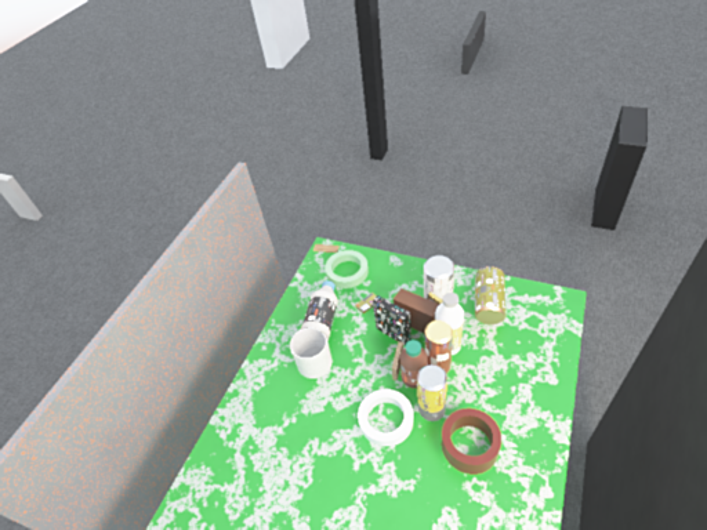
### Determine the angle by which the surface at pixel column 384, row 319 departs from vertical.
0 deg

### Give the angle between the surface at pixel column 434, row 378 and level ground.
1 deg

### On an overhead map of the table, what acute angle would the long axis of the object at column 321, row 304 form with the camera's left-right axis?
79 deg

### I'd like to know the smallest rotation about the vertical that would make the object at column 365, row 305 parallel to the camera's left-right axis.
40 deg

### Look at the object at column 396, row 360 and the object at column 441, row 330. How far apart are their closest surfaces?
5.2 cm

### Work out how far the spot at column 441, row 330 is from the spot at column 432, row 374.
9.8 cm

